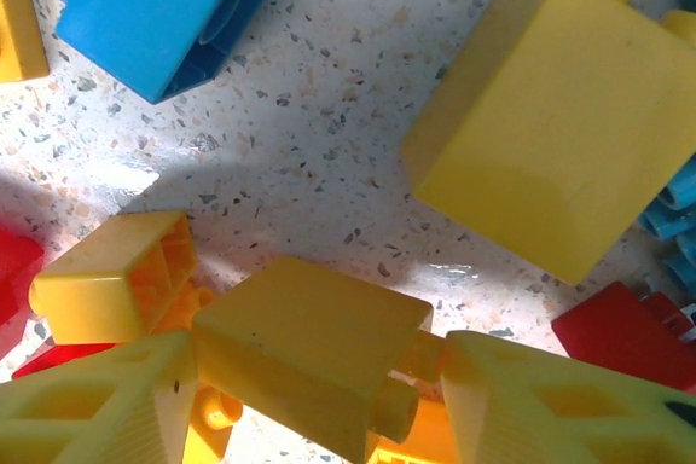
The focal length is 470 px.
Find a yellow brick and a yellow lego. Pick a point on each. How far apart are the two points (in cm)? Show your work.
Yellow brick: at (109, 289), depth ≈ 8.7 cm
Yellow lego: at (541, 144), depth ≈ 7.0 cm
Gap across the image ≈ 7.6 cm
Depth gap = 8.7 − 7.0 = 1.7 cm
Distance = √(gap across the image² + depth gap²) = √(7.6² + 1.7²) = 7.8 cm
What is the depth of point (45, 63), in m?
0.106
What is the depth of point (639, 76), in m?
0.066
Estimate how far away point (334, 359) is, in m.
0.079
